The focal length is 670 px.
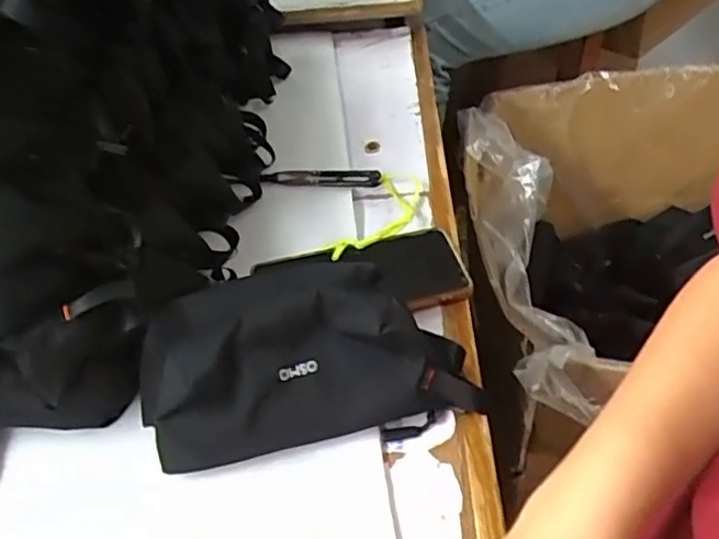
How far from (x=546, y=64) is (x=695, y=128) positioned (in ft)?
1.039

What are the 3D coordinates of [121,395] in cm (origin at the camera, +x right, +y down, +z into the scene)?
(-17.0, 9.0, 47.8)

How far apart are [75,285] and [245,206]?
0.207 m

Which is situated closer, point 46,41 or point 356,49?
point 46,41

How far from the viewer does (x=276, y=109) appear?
2.445ft

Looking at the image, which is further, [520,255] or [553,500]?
[520,255]

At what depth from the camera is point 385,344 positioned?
1.403 ft

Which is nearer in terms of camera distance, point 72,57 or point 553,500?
point 553,500

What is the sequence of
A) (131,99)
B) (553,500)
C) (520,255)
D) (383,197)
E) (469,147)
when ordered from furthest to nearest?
(469,147) > (520,255) > (383,197) > (131,99) > (553,500)

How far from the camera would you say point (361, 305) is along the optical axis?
1.404 feet

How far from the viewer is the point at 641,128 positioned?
108.4cm

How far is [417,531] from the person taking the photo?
0.398 metres

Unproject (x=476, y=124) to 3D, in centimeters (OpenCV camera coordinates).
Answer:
(17.9, -22.0, 101.3)

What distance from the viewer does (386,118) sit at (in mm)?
717

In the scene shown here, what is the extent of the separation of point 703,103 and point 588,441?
937mm

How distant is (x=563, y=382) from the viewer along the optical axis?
2.175ft

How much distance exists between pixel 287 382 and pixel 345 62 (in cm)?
49.1

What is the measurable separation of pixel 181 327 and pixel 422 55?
47.8cm

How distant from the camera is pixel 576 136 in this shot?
107.7 centimetres

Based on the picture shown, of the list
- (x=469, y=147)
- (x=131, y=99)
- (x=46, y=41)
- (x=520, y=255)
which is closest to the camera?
(x=46, y=41)

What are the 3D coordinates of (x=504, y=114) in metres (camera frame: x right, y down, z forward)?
(0.224, -0.240, 1.031)

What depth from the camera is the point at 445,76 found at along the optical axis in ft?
3.724

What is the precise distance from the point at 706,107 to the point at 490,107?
1.197 feet
